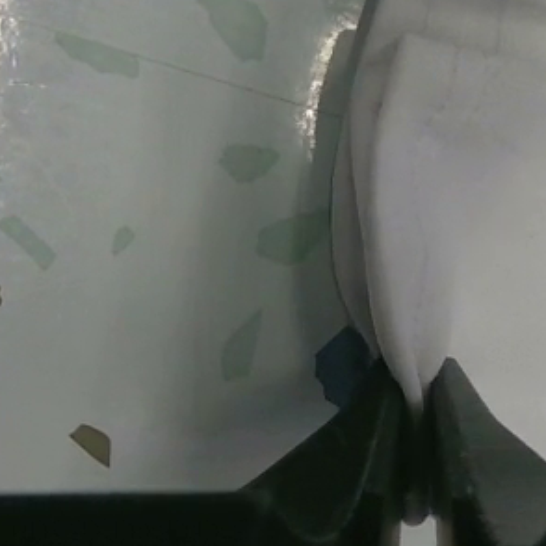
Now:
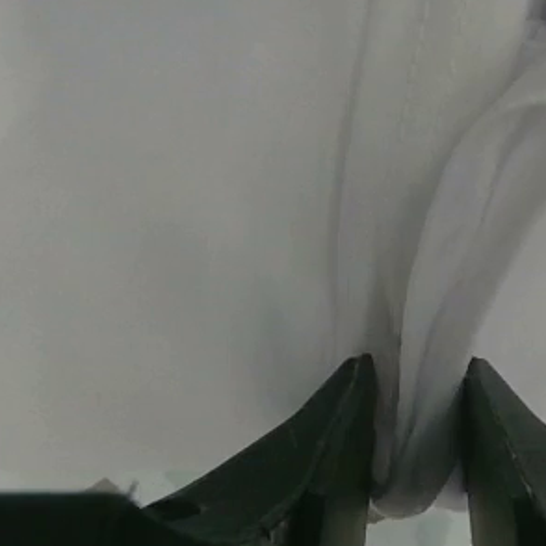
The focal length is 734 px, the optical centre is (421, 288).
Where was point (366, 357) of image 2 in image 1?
moved
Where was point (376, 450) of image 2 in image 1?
moved
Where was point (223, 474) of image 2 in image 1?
on the gripper
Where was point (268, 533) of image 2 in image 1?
on the gripper
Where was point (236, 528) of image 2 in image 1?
on the gripper
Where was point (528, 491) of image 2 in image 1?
on the gripper
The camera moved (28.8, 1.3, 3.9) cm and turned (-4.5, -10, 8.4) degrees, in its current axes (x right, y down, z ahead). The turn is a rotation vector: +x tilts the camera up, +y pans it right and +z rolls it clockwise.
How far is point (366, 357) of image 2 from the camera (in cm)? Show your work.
Same point in image 1: it moved, so can't triangulate
Depth ≈ 15.2 cm
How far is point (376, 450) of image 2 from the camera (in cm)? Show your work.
Same point in image 1: it moved, so can't triangulate
Depth ≈ 14.4 cm
